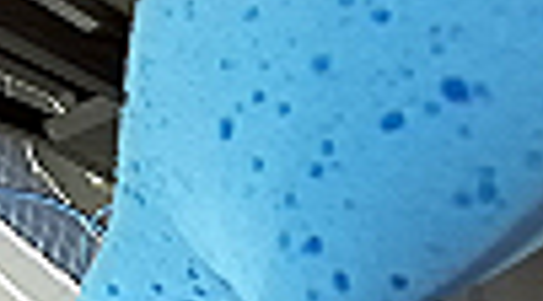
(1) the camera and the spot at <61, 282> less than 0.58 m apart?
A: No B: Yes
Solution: A
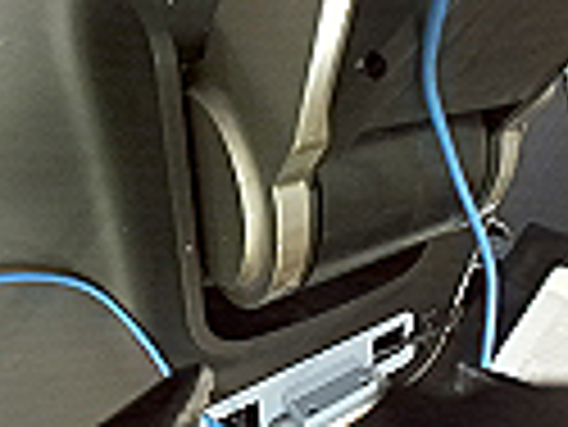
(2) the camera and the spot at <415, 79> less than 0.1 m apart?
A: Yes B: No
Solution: B
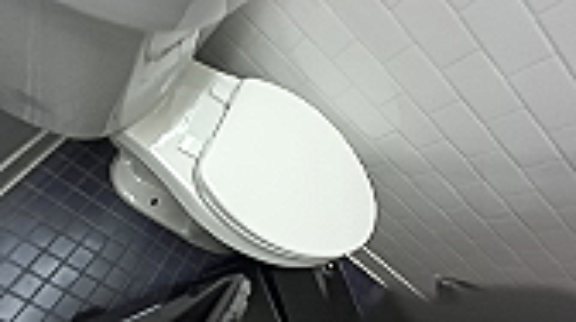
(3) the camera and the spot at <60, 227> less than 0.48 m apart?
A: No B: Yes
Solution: A
